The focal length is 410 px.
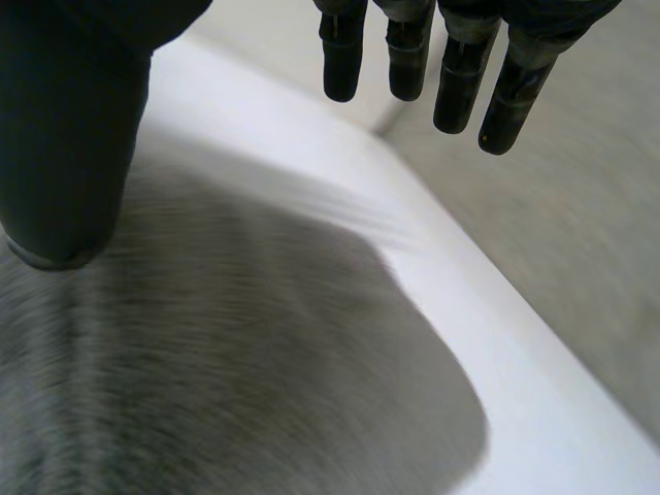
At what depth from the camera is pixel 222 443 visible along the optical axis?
171mm

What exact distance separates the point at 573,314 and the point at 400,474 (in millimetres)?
492

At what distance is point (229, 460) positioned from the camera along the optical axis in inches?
6.61

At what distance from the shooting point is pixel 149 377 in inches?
6.78

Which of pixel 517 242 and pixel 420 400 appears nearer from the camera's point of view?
pixel 420 400

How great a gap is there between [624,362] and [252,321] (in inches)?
21.60

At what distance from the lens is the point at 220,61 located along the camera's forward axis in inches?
22.77

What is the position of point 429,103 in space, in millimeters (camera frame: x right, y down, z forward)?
(211, -288, 830)

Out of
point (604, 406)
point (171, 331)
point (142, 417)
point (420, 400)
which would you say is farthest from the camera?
point (604, 406)

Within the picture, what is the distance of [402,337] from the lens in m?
0.321

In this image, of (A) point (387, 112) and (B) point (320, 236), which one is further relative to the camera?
(A) point (387, 112)

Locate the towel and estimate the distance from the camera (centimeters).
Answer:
[259, 361], 21.5 centimeters

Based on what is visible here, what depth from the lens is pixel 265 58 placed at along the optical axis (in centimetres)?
67.6

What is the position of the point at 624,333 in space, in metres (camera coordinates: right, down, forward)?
(0.402, 0.121, 0.543)

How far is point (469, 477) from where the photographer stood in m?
0.248

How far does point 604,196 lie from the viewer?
58.3cm

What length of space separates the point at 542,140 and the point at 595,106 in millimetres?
83

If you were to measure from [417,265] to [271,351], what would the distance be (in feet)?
0.880
